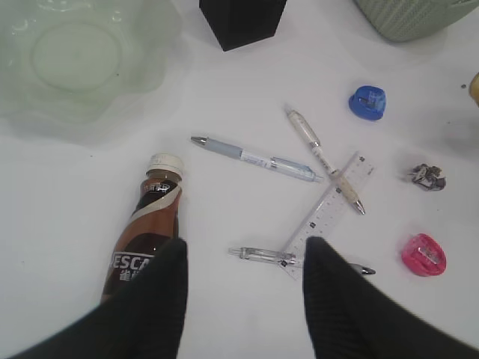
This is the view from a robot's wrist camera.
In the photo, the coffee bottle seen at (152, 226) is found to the left of the gripper.
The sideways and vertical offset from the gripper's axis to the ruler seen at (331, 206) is 9.3 cm to the right and 10.5 cm down.
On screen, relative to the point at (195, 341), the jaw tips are higher.
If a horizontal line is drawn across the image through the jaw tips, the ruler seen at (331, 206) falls above it.
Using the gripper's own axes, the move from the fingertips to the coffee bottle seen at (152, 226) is 7.7 cm to the left, 8.4 cm down and 16.9 cm forward.
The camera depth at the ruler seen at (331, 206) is 38.8 cm.
